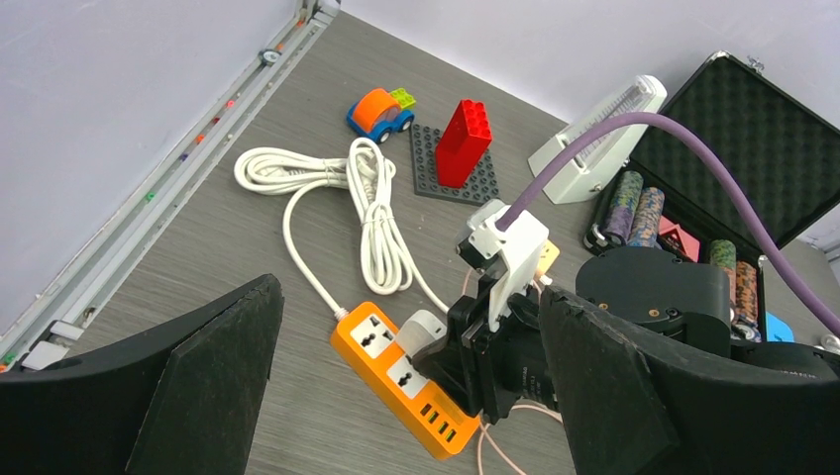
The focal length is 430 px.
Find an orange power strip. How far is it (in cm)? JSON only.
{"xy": [412, 395], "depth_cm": 38.6}
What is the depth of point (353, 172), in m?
0.466
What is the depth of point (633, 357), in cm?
8.4
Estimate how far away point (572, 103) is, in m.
0.805
